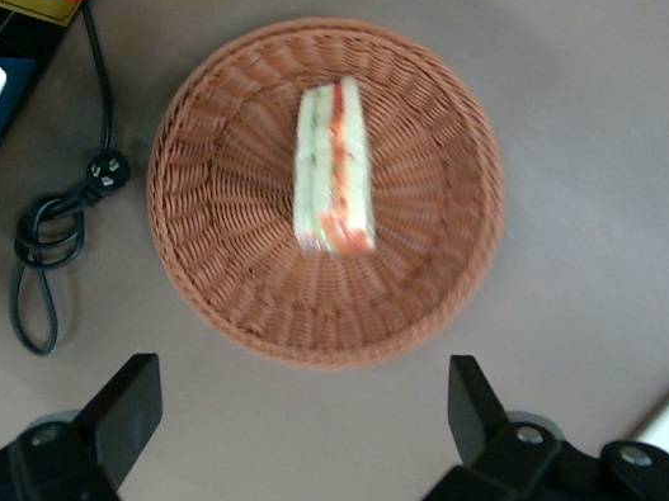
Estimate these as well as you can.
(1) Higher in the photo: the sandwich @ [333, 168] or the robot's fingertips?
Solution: The sandwich @ [333, 168] is higher in the photo.
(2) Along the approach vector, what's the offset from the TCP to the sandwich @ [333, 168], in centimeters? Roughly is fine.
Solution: Around 20 centimeters to go.
